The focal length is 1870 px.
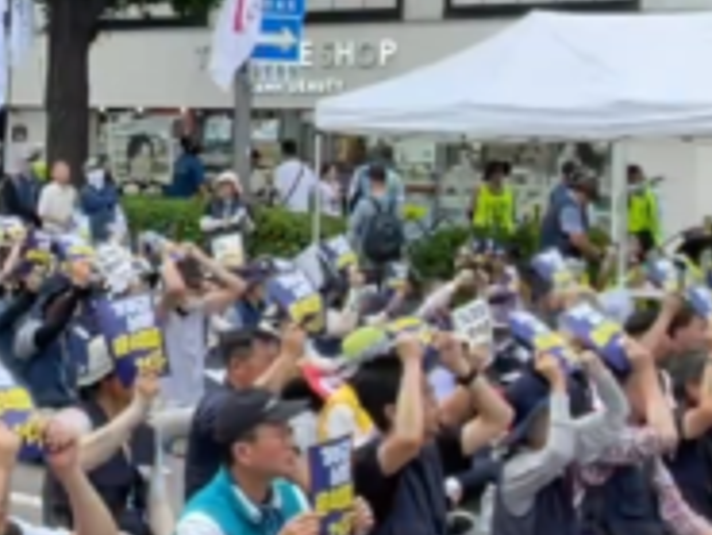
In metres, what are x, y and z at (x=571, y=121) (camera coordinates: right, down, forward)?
(1.85, -1.27, 16.47)

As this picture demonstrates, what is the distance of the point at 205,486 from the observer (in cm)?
607

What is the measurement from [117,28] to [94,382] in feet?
87.4

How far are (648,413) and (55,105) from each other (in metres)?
17.3

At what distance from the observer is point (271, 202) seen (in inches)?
926

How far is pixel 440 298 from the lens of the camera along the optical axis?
34.2ft

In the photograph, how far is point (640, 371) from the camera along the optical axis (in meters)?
7.74

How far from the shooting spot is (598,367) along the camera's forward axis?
7311 millimetres

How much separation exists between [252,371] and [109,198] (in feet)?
41.9

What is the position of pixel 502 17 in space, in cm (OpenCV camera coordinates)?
(228, -394, 2970)

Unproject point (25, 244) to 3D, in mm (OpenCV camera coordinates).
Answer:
(-2173, -148, 12160)

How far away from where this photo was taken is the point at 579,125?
646 inches

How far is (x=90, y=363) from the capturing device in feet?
25.7

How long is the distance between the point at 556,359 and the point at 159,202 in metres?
15.7

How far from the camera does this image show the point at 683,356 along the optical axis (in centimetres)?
860

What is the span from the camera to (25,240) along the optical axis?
12.3 metres

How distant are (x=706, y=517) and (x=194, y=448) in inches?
117
